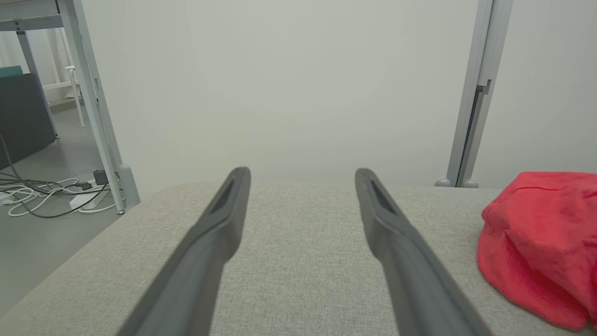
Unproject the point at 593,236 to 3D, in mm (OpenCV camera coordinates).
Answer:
(230, 54, 195)

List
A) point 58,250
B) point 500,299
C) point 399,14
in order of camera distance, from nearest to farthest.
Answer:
point 500,299 → point 399,14 → point 58,250

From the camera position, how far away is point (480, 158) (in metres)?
0.69

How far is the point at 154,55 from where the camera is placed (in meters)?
0.73

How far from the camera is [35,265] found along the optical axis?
867 millimetres

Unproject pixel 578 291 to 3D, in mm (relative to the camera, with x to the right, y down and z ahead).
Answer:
(216, 96, 195)

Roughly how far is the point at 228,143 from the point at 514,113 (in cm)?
74.6

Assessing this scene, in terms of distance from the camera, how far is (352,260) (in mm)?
295

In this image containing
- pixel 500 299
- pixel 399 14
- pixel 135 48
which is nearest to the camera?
pixel 500 299

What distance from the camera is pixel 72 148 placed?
1.73 meters

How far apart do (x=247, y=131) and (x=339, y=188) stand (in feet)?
1.32

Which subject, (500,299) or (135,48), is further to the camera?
(135,48)

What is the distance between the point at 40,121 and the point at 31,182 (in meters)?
0.56

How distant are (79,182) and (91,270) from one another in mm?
1234

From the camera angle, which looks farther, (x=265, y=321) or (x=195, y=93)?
(x=195, y=93)

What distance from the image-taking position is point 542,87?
0.59 m

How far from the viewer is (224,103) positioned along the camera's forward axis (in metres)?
0.75

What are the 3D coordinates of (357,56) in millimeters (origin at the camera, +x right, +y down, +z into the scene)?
(141, -266, 639)

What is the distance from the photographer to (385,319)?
0.23 m

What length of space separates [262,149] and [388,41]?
0.43 m

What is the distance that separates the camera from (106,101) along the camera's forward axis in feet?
2.67

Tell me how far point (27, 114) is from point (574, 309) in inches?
90.72
